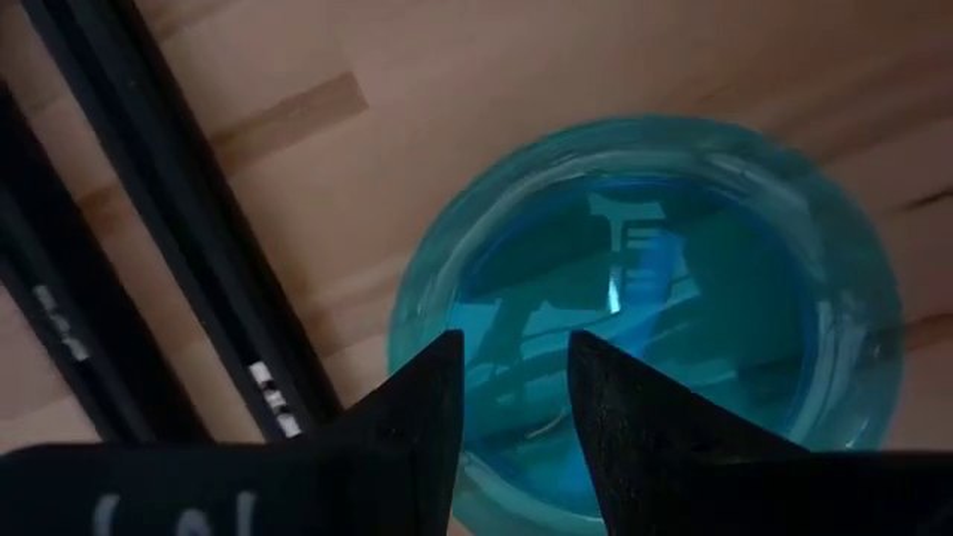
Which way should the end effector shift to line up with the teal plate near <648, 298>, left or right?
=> right
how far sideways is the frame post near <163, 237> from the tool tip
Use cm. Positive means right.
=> -11
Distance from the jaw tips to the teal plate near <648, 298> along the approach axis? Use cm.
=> 5
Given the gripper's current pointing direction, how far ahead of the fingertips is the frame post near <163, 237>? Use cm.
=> 4
